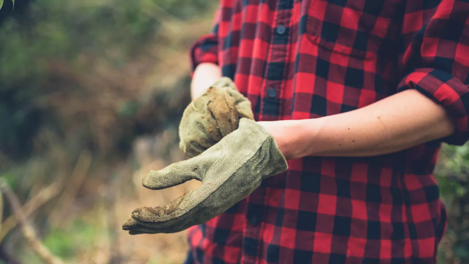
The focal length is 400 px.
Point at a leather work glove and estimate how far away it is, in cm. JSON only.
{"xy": [215, 177], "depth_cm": 49.1}
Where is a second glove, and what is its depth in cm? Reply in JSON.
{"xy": [212, 116], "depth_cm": 56.5}
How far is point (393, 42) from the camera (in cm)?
60.0
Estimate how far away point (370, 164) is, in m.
0.602
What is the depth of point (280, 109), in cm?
61.4
